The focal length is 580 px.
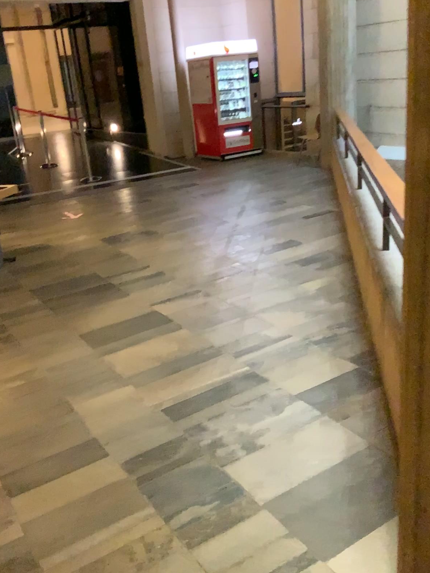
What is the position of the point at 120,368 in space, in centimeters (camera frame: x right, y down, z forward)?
(-55, 48, 338)

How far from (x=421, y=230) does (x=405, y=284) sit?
0.13 m

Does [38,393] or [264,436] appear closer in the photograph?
[264,436]

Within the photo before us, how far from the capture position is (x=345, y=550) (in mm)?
1950

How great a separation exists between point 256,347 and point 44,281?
231cm

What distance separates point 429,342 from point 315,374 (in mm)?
2078

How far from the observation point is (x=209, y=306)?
162 inches

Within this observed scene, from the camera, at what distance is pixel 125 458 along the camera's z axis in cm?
256

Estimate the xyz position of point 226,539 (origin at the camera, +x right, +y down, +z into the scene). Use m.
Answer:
(0.04, 0.90, 2.05)

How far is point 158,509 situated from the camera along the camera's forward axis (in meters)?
2.23

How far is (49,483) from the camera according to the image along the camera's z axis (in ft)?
8.02

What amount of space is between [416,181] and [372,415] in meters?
1.89

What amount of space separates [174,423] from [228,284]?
185 cm

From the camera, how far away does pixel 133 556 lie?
202cm

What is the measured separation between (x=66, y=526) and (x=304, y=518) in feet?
2.96

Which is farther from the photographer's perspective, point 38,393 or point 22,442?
point 38,393

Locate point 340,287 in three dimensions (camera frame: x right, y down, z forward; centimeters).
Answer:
(92, 1, 423)

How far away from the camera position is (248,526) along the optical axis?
211cm

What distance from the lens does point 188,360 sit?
3390mm

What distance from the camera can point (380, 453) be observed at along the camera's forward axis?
2.42 m
